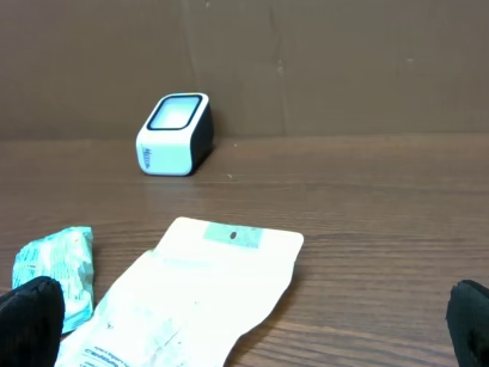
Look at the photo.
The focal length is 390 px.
Which of the white pouch and the scanner is at the front, depth-wise? white pouch
Does the width of the scanner exceed 300 millimeters? Write 1 for yes and 0 for no. 0
